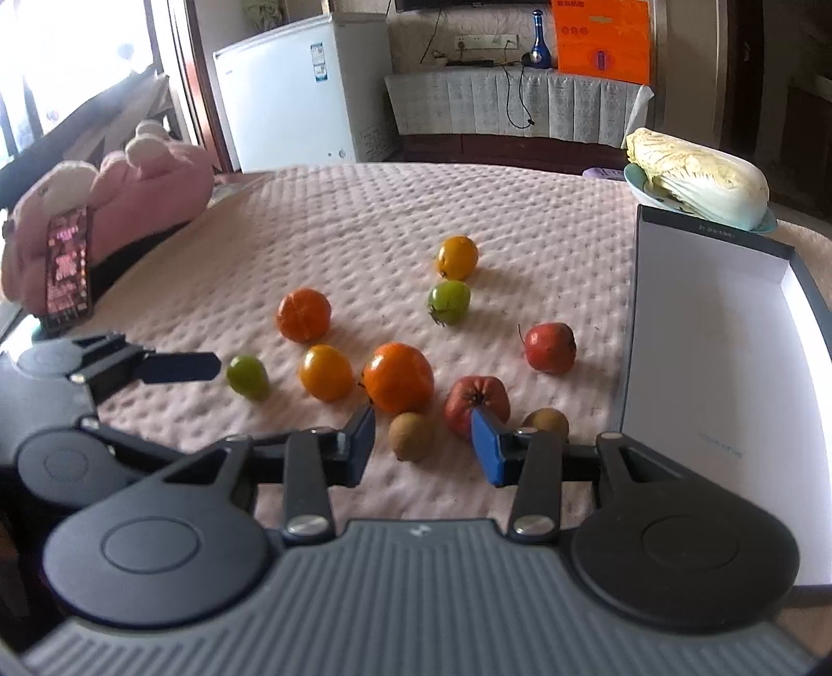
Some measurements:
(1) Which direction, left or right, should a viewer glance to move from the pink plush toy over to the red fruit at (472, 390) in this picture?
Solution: right
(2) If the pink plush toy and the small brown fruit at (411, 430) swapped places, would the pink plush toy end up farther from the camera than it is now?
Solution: no
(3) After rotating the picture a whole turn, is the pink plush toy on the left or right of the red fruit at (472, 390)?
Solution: left
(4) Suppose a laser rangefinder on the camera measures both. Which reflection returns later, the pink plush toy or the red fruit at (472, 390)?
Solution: the pink plush toy
